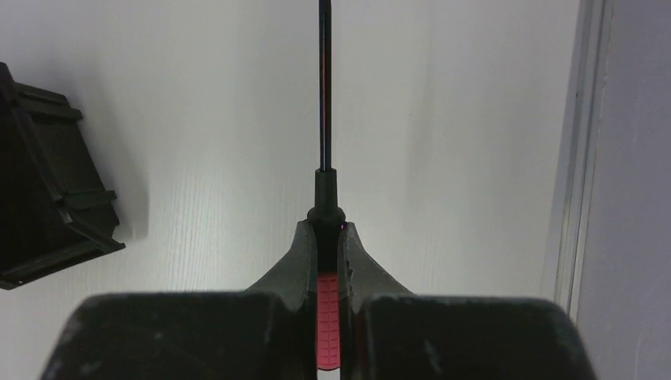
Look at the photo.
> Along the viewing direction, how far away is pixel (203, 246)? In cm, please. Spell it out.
thirty-six centimetres
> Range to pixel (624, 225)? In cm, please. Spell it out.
thirty-seven centimetres
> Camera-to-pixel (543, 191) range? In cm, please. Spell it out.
thirty-eight centimetres
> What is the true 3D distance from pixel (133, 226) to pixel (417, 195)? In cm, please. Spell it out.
thirty centimetres
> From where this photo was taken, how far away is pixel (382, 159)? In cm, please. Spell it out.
thirty-seven centimetres
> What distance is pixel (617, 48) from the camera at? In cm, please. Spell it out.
thirty-eight centimetres
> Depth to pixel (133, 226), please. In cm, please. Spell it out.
thirty-six centimetres
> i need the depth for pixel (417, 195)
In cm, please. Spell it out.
thirty-seven centimetres
